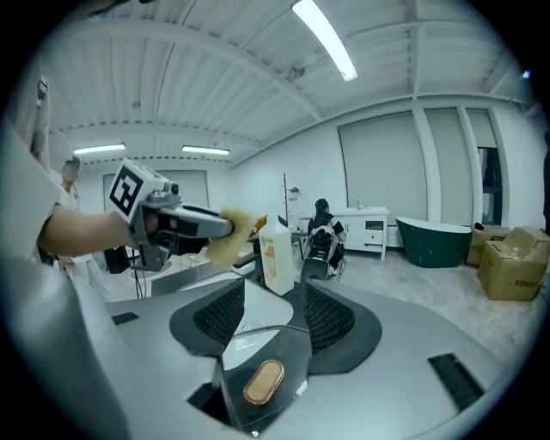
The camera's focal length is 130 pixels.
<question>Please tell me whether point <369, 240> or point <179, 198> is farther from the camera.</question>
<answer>That would be point <369, 240>.</answer>
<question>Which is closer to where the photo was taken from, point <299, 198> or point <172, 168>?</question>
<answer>That's point <299, 198>.</answer>
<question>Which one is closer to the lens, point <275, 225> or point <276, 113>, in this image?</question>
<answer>I'd say point <275, 225>.</answer>
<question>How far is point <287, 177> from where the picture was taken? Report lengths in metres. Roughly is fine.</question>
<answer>I'd say 3.4 m.</answer>
